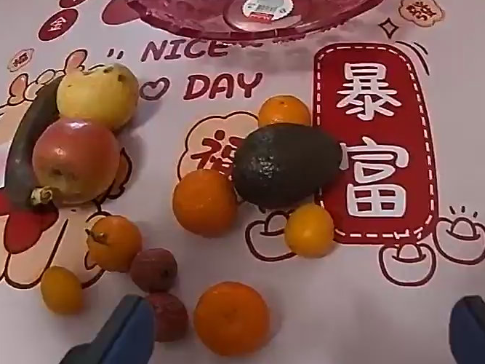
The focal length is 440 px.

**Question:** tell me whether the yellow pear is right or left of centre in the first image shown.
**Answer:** left

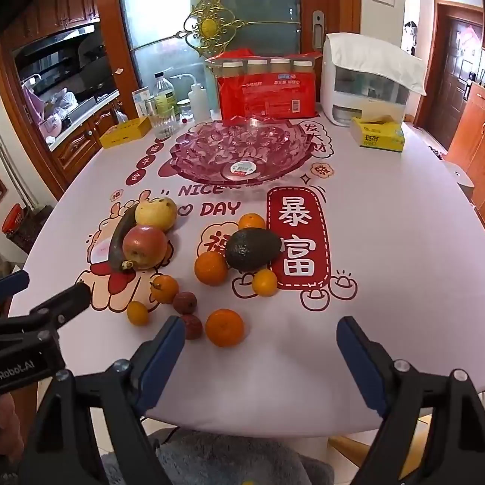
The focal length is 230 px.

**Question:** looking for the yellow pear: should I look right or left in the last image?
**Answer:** left

